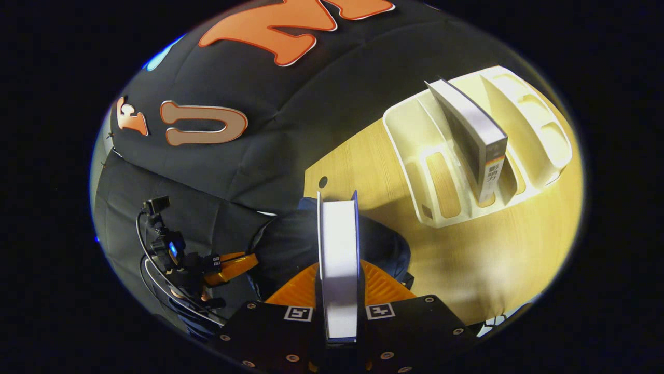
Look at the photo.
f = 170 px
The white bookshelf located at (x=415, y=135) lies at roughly 32.7 centimeters from the camera.
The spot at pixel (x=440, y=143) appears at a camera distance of 33.9 centimeters.
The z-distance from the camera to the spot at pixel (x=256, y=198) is 76.7 centimeters.
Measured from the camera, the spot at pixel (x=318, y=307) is 7.4 centimeters away.
